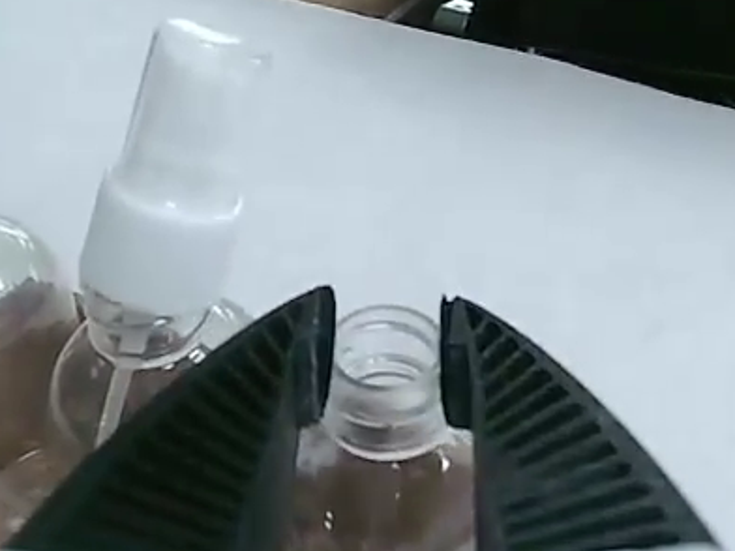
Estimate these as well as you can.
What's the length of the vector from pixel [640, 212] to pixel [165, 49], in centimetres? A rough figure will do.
Close to 24 centimetres.
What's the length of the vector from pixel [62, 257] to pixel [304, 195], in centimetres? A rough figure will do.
Close to 9 centimetres.
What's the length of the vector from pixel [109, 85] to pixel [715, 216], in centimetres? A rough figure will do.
Close to 28 centimetres.
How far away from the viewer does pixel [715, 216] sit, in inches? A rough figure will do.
Looks like 13 inches.
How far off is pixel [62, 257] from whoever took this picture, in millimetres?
Approximately 320 millimetres.
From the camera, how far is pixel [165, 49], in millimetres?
I'd say 116 millimetres.
